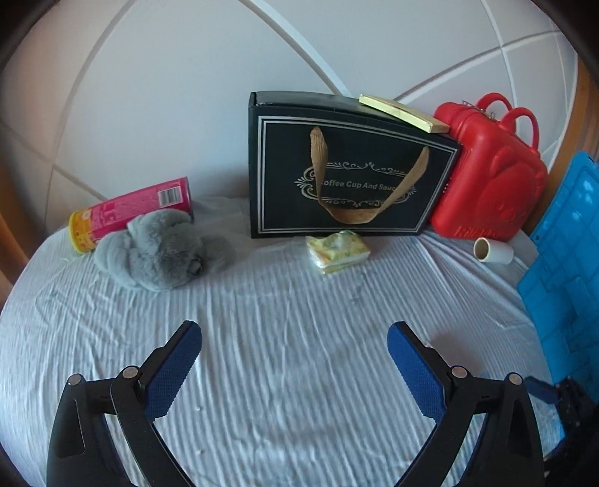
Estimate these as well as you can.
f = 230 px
[request] Would turning the camera left reduce the error in centring the grey plush slipper?
[reply] yes
[request] Suppose I flip the picture like a mirror. Where does the grey plush slipper land relative to the yellow tissue pack: right or left?
[reply] right
[request] A point one quarter of the way from the yellow booklet toward the white roll lies on which side of the yellow booklet, right or left?
[reply] right
[request] With two side-by-side cameras at this spot, which would have the bigger pixel offset between views: the yellow booklet or the white roll?
[reply] the yellow booklet
[request] If you scatter-plot the objects' pixel coordinates on matplotlib's default y-up axes without inverting them, which of the grey plush slipper or the yellow booklet is plotted lower?
[reply] the yellow booklet
[request] Once the picture is given a quarter turn to the left, is the white roll positioned lower or higher than the yellow tissue pack?
[reply] higher
